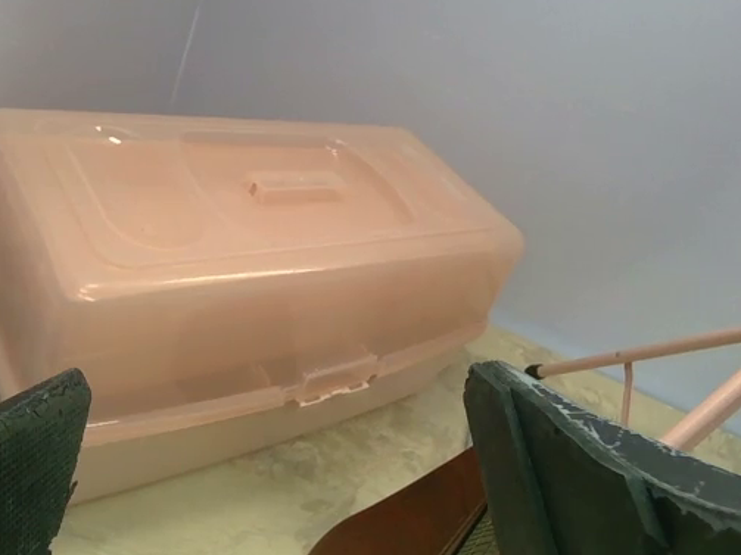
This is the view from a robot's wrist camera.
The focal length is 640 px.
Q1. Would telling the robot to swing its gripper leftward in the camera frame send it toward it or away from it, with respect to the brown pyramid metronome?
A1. away from it

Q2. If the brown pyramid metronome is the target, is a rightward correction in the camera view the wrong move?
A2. no

